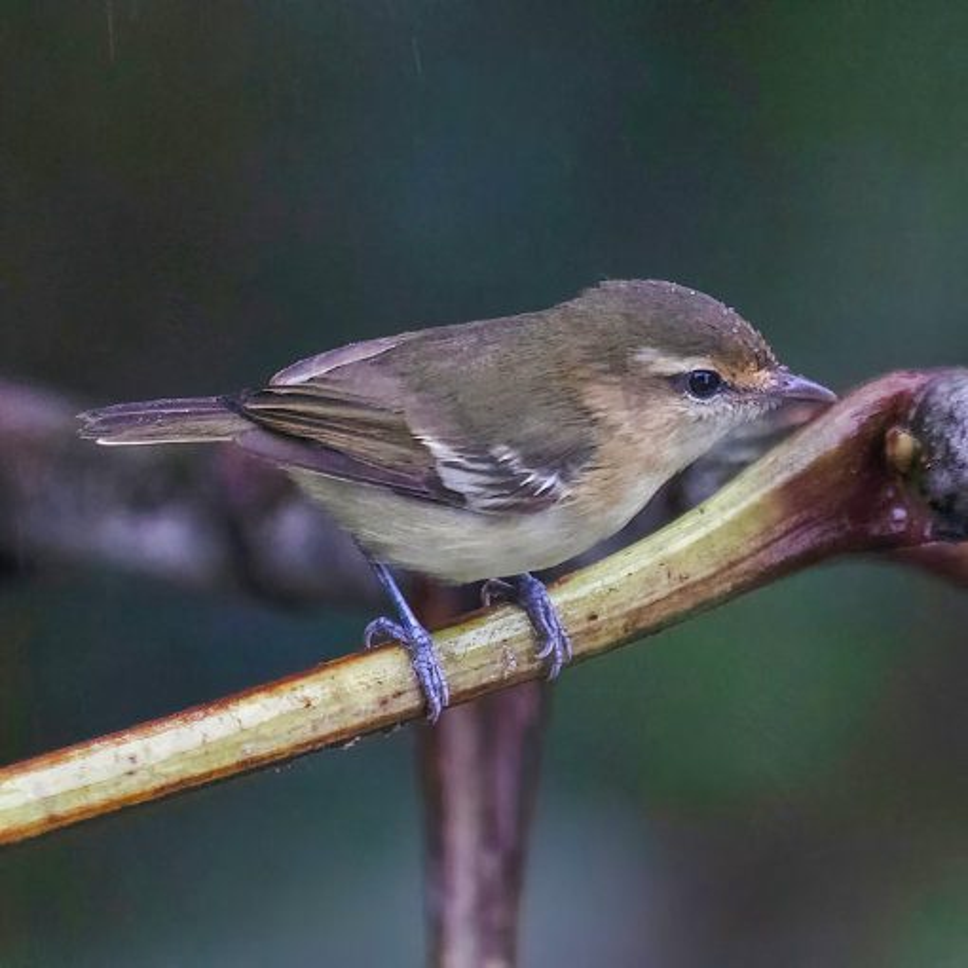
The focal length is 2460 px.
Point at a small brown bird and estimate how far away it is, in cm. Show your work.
Position in the image: (492, 435)
Edge pixels: (88, 435), (817, 384)
Span in the image = sqrt((817 - 88)^2 + (435 - 384)^2) = 731 px
Actual span: about 10.4 cm
Distance from the camera = focal length * actual span / span in the image = 2460 * 10.4 / 731 = 35.0 cm
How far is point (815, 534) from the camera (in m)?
0.31
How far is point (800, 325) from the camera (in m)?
0.37
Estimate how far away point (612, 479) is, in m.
0.35
